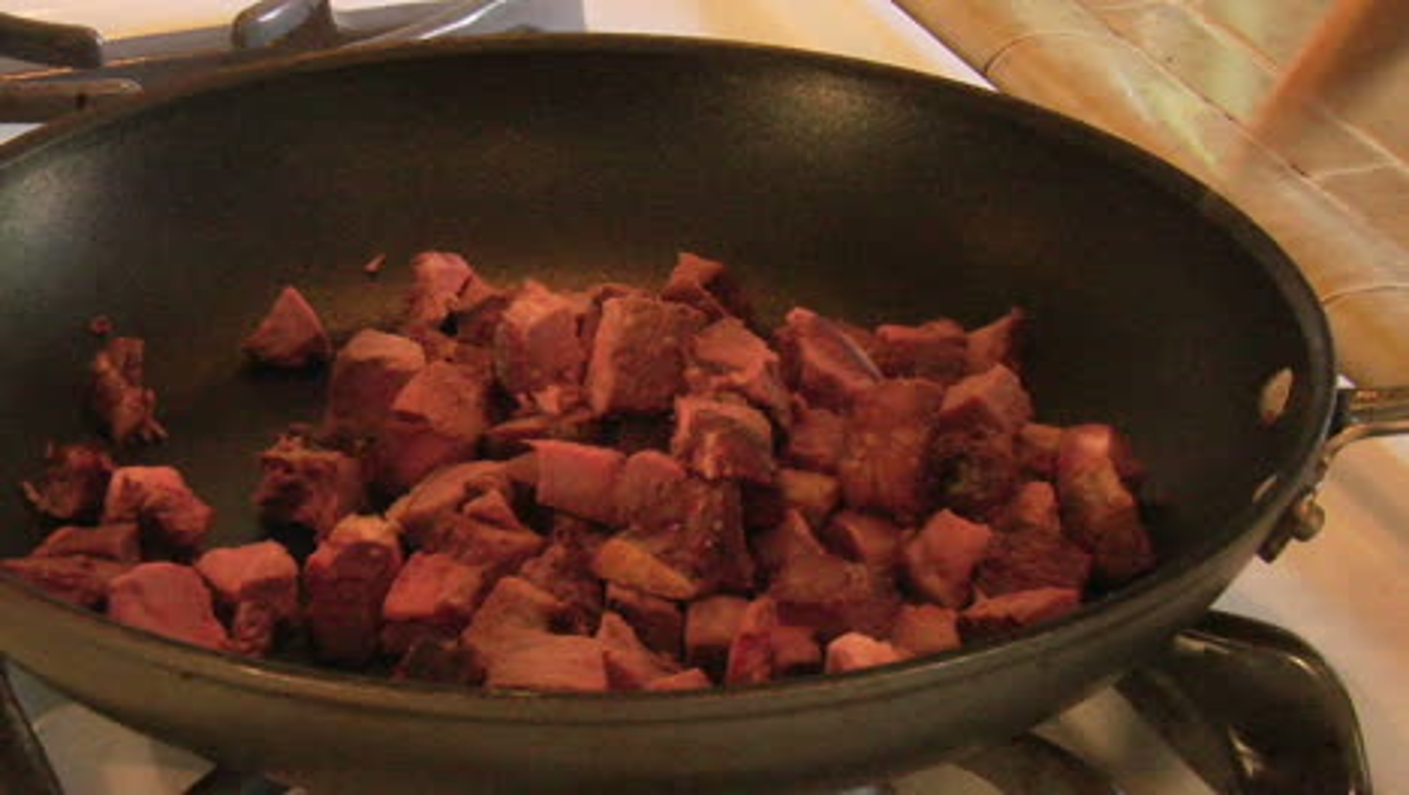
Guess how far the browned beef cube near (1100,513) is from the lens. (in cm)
46.4
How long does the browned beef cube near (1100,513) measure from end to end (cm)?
3.2
